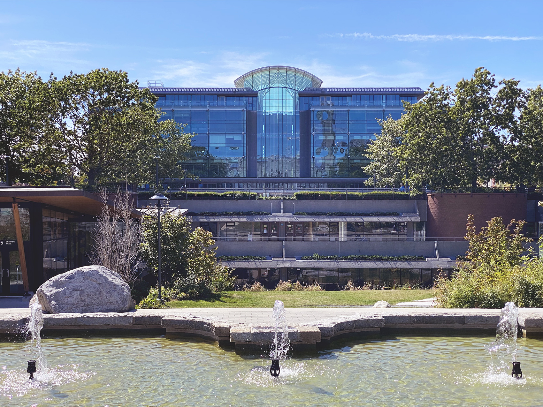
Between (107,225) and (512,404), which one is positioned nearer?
(512,404)

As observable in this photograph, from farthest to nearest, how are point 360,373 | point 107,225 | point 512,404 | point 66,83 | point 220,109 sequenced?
1. point 220,109
2. point 66,83
3. point 107,225
4. point 360,373
5. point 512,404

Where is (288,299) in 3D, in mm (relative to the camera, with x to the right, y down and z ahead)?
(747, 4271, 21484)

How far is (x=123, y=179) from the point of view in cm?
4425

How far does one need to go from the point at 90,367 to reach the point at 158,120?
196ft

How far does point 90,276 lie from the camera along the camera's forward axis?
14789mm

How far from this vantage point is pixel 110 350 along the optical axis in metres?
11.6

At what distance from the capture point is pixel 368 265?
113 feet

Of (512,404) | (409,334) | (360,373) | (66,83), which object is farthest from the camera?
(66,83)

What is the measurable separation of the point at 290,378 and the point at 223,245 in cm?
2823

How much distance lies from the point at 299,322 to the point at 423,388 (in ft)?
14.0

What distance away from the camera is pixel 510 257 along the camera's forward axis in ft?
63.0

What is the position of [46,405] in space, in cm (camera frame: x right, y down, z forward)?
(-398, 358, 853)

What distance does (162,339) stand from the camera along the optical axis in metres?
12.6

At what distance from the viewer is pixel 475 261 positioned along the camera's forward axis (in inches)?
803

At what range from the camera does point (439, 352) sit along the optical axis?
11.3 meters

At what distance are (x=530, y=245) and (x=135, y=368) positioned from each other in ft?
111

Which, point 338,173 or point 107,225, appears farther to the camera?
point 338,173

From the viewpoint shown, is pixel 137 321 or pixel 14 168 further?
pixel 14 168

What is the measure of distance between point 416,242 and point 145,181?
82.8 feet

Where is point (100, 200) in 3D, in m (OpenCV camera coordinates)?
(-7.37, -0.12, 20.73)

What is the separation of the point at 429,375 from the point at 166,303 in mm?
11457

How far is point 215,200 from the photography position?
45.1m
